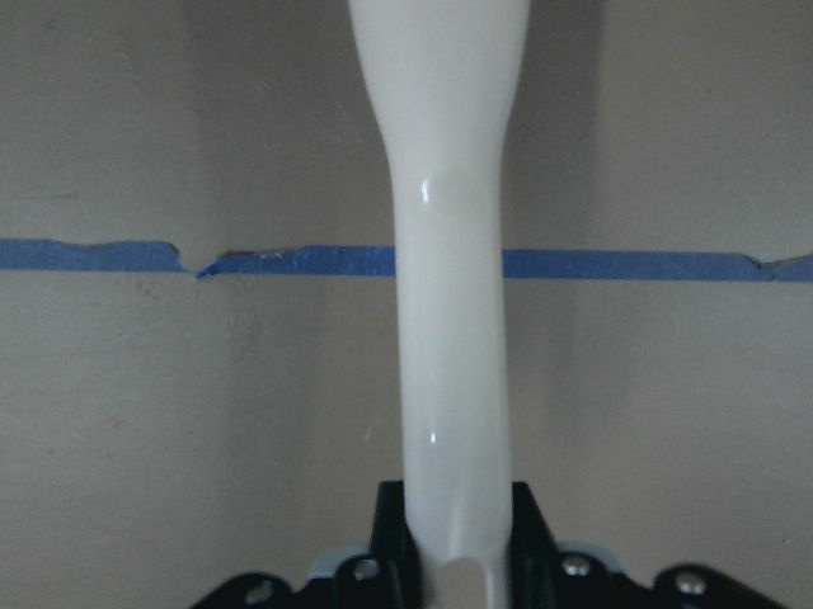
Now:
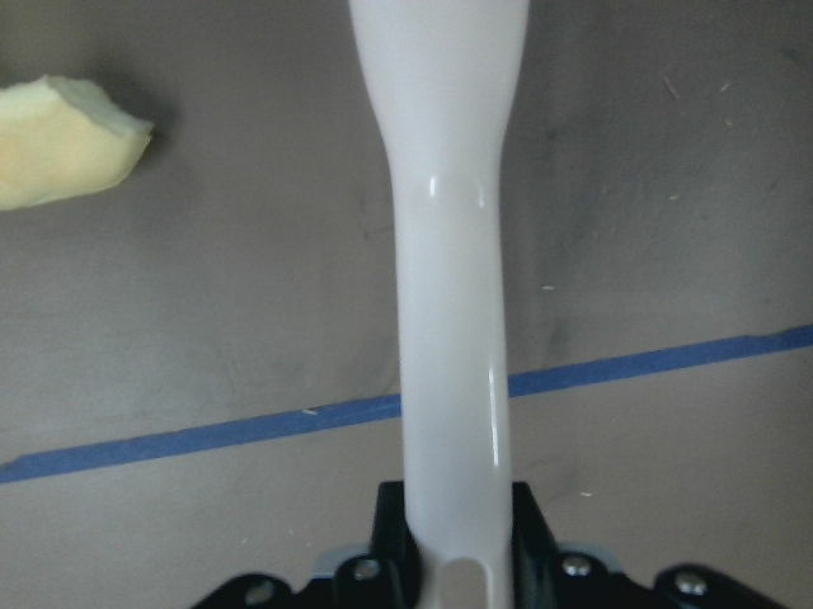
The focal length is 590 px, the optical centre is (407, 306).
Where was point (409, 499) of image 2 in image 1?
moved
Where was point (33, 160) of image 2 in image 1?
out of view
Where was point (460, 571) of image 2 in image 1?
moved
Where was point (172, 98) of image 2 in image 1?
out of view
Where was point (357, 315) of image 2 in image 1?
out of view
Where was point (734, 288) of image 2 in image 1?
[14, 169]
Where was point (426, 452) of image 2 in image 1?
moved
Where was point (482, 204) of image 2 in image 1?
moved
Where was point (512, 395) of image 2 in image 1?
out of view
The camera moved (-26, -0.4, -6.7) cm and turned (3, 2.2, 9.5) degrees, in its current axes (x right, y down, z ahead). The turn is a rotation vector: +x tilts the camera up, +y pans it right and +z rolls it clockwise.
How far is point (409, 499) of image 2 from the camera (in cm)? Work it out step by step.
Match in image 1: it moved, so can't triangulate
Depth by eye ≈ 13.0 cm
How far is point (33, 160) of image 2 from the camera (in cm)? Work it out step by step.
Match in image 1: out of view, so can't triangulate
Depth by eye ≈ 16.5 cm
